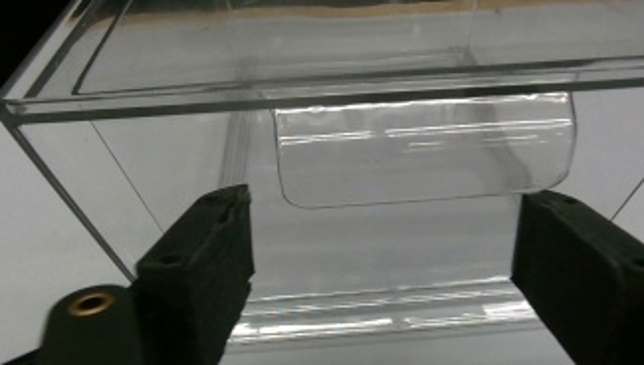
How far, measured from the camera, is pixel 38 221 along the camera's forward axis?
219 mm

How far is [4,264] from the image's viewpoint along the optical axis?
0.664 feet

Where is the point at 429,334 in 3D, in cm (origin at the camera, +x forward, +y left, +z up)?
(16.8, -4.3, -6.0)

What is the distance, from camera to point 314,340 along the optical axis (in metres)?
0.169

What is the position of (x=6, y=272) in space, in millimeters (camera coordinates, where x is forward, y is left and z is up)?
(200, 143, -41)

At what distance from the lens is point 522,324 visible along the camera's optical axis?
6.60 inches

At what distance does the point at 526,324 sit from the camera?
0.550 feet

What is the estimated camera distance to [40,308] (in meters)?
0.186

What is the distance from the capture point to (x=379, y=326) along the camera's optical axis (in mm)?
171

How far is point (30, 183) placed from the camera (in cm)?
23.7

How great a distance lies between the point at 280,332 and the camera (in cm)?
17.3

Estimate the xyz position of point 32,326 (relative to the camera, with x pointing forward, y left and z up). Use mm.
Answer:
(181, 120, -60)

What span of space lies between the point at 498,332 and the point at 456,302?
19mm

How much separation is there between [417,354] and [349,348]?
1.03 inches
